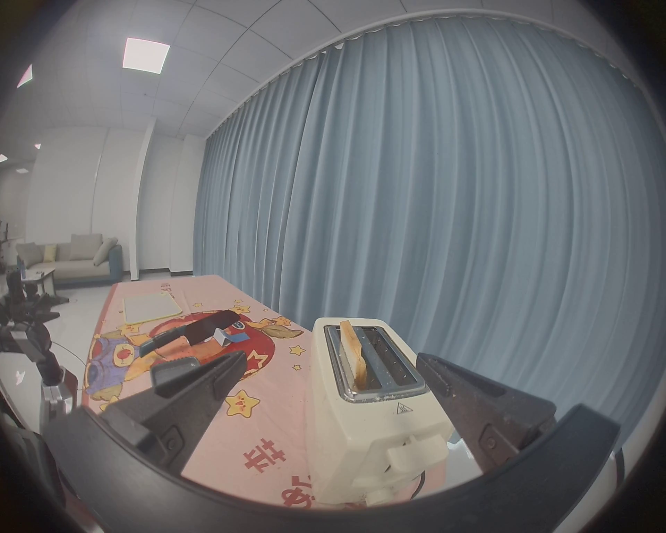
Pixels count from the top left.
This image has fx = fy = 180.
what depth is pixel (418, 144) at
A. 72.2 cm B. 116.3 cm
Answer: A.
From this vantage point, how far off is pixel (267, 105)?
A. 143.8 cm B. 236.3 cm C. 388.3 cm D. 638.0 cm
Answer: A.
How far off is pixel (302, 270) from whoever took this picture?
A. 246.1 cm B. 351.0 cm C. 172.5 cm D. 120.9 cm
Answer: D.
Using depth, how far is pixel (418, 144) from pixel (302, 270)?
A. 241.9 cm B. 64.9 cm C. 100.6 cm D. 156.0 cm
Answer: C.
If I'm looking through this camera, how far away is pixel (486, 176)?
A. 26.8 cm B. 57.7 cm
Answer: B.
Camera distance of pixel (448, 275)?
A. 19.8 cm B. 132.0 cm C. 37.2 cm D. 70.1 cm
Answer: D.
